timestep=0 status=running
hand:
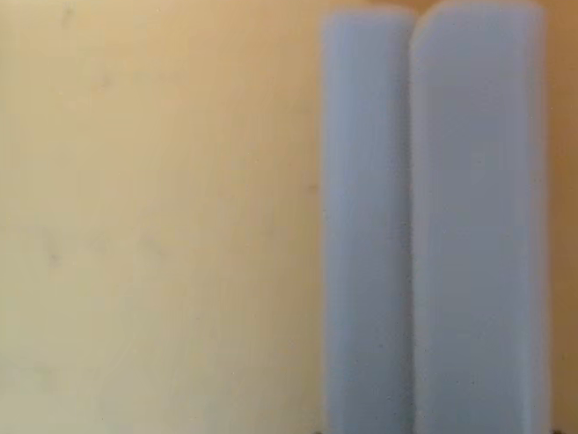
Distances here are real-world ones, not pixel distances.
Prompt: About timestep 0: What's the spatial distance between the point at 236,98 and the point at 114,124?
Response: approx. 2.0 cm

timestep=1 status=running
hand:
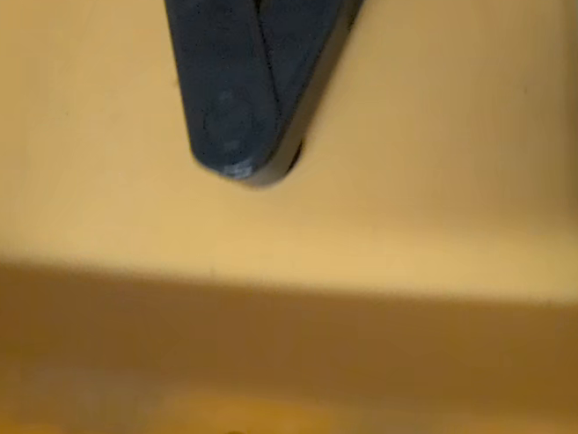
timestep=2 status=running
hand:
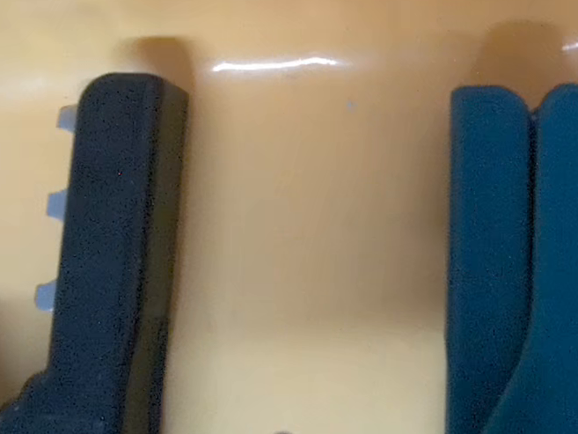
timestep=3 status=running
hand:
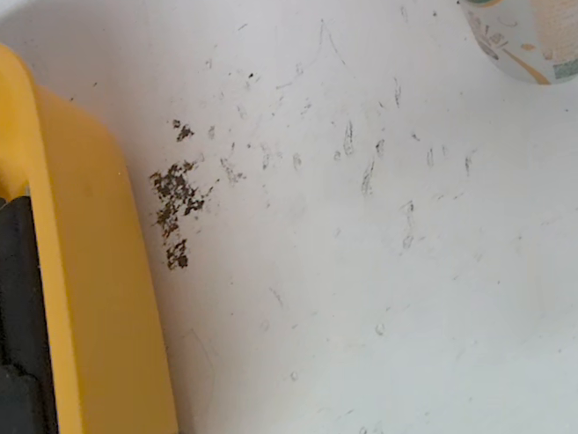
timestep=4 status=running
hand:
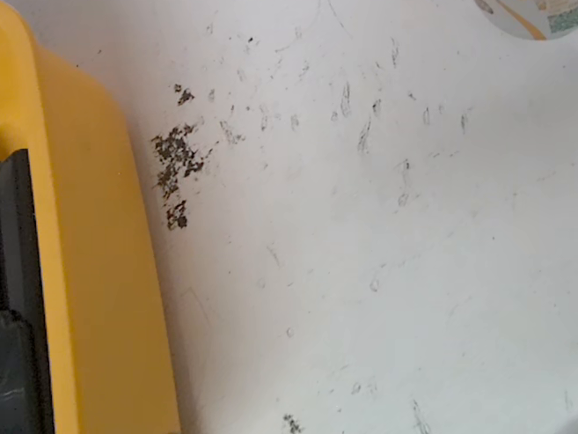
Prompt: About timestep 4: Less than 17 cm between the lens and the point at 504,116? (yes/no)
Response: no

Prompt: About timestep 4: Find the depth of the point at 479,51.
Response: approx. 23.3 cm

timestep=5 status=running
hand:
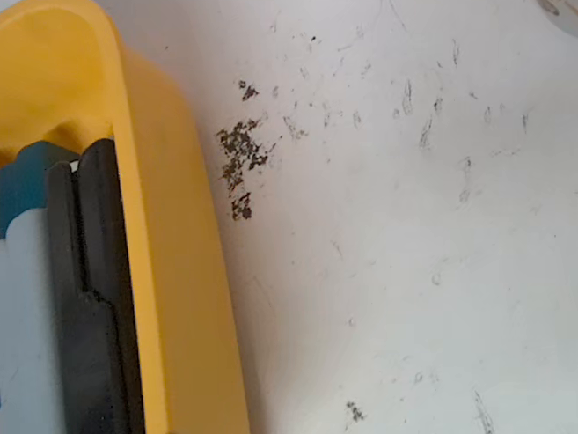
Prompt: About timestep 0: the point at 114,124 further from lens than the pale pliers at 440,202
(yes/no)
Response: yes

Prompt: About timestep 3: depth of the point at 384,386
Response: approx. 23.9 cm

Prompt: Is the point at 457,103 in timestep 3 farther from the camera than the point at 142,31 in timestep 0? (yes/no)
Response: yes

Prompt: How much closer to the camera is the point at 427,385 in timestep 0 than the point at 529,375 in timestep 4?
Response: 13.6 cm

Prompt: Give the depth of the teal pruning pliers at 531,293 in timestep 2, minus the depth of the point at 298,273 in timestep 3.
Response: -15.7 cm

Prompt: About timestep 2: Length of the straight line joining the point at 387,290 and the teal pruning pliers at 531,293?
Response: approx. 4.1 cm

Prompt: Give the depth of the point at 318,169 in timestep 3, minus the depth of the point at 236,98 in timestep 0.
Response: 16.9 cm

